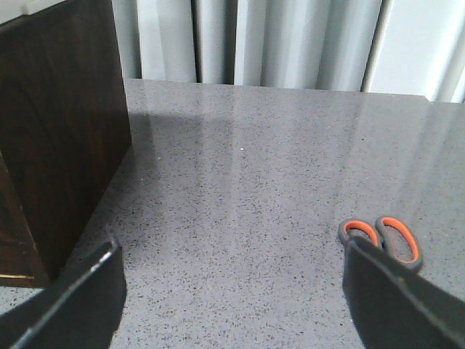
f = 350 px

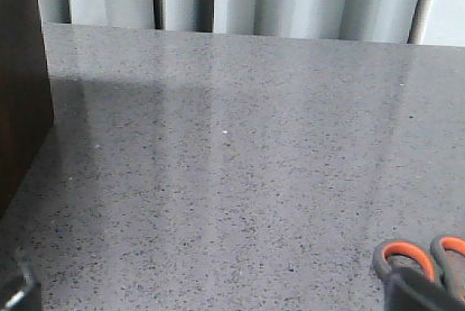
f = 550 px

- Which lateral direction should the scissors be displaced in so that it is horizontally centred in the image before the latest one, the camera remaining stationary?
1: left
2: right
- 1
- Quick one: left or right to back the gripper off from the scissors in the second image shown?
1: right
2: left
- 2
